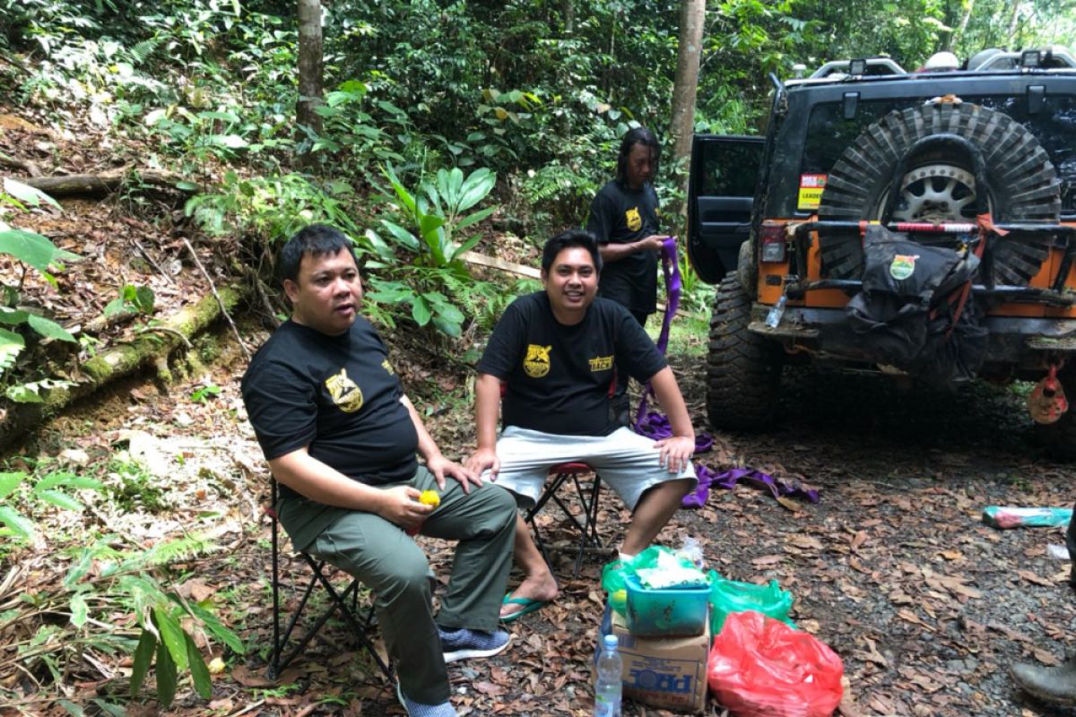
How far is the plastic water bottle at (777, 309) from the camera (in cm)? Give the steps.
Opposite edges: (784, 293), (769, 327)
Physical size ≈ 20.0 cm
Size in the image = √((784 − 769)² + (327 − 293)²) = 37 px
Focal length ≈ 750 px
Depth = focal length × physical size ÷ size in the image = 750 × 20.0 ÷ 37 = 405.4 cm
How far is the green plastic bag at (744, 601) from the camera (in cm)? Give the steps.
Opposite edges: (709, 601), (793, 601)
Physical size ≈ 29.2 cm
Size in the image = 793 − 709 = 84 px
Depth = focal length × physical size ÷ size in the image = 750 × 29.2 ÷ 84 = 260.7 cm
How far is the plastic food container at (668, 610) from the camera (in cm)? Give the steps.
Opposite edges: (626, 604), (709, 604)
Physical size ≈ 24.9 cm
Size in the image = 709 − 626 = 83 px
Depth = focal length × physical size ÷ size in the image = 750 × 24.9 ÷ 83 = 225.0 cm
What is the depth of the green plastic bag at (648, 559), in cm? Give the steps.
Opposite edges: (609, 602), (679, 550)
Physical size ≈ 28.1 cm
Size in the image = √((679 − 609)² + (602 − 550)²) = 87 px
Depth = focal length × physical size ÷ size in the image = 750 × 28.1 ÷ 87 = 242.2 cm
